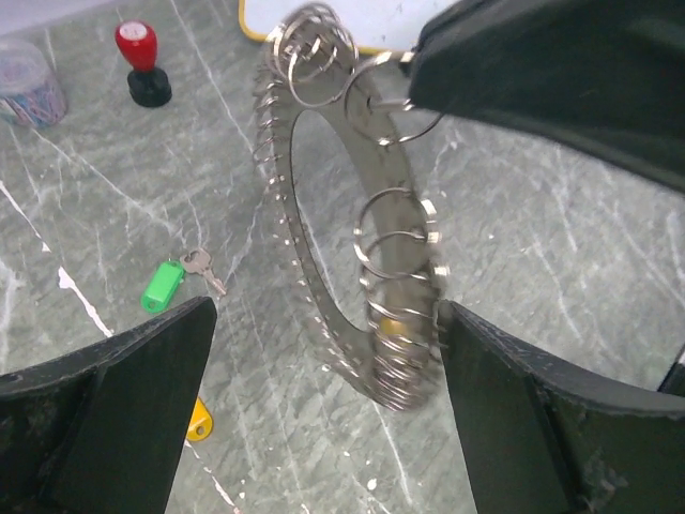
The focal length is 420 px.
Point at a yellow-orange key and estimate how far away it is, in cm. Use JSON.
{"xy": [200, 425], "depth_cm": 31.2}
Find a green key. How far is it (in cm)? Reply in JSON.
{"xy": [163, 286], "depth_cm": 35.2}
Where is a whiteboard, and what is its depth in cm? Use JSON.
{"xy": [379, 24], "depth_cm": 49.5}
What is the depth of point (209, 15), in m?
0.515
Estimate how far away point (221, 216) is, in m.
0.396
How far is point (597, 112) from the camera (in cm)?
7.9
